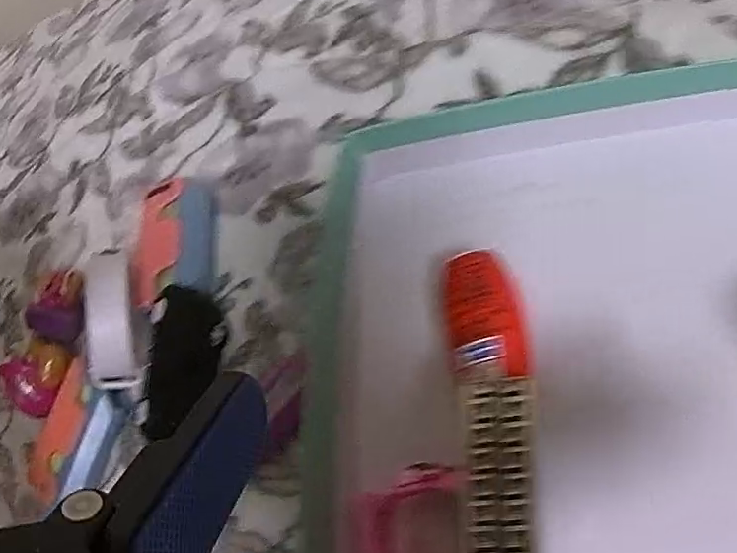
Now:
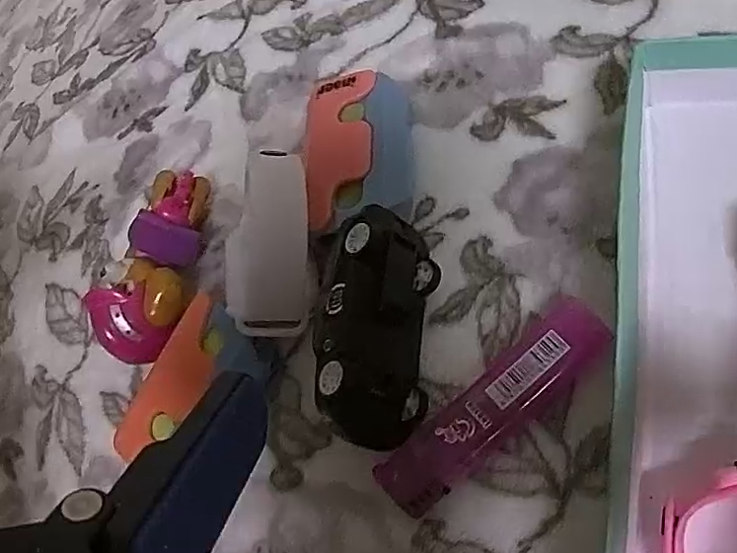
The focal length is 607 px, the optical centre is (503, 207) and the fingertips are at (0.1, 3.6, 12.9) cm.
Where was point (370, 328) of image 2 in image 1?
[179, 377]
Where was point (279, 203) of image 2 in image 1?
[112, 290]
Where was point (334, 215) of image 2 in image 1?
[153, 295]
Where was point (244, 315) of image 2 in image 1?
[99, 374]
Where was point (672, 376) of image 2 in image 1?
[372, 403]
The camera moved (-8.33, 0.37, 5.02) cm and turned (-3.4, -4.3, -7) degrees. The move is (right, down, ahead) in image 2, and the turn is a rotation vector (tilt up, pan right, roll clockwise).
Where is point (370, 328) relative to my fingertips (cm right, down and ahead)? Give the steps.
In image 1: (179, 377)
Lens distortion: too large to triangulate
Depth by eye ≈ 16.9 cm
Right of the camera ≈ -3.8 cm
Down from the camera ≈ 3.5 cm
From the fingertips = (right, down, depth) - fingertips = (-3.8, 3.5, 16.9) - (0.1, 3.6, 12.9) = (-3.9, -0.1, 4.0) cm
Would the fingertips close on that exact spot? no
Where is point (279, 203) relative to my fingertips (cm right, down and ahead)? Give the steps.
In image 1: (112, 290)
Lens distortion: too large to triangulate
Depth by eye ≈ 17.7 cm
Right of the camera ≈ -6.9 cm
Down from the camera ≈ -0.1 cm
From the fingertips = (right, down, depth) - fingertips = (-6.9, -0.1, 17.7) - (0.1, 3.6, 12.9) = (-7.0, -3.7, 4.8) cm
Would the fingertips close on that exact spot? no
